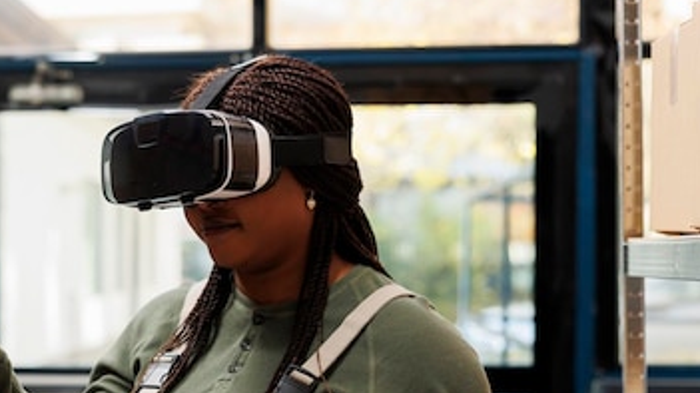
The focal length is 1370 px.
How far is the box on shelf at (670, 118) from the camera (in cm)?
173.9
